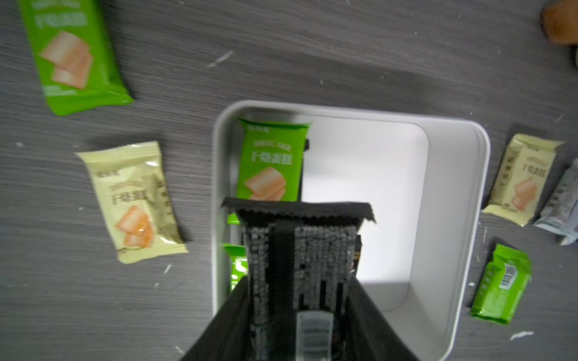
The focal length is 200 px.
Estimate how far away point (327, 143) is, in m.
0.176
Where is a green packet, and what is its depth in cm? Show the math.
Position in the image: (508, 268)
Edge pixels: (490, 320), (516, 249)
Apparent span = sqrt((516 - 490)^2 + (320 - 249)^2) = 76 px
True span: about 7.9 cm
Depth = focal length * true span / apparent span = 200 * 7.9 / 76 = 20.8 cm
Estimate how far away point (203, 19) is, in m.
0.152
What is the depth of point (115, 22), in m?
0.145
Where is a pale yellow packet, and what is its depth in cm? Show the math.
Position in the image: (125, 169)
Edge pixels: (117, 147), (147, 258)
Apparent span = sqrt((147 - 117)^2 + (258 - 147)^2) = 115 px
True span: about 8.6 cm
Depth = focal length * true span / apparent span = 200 * 8.6 / 115 = 15.0 cm
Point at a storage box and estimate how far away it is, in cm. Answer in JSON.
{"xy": [408, 163], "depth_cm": 19.1}
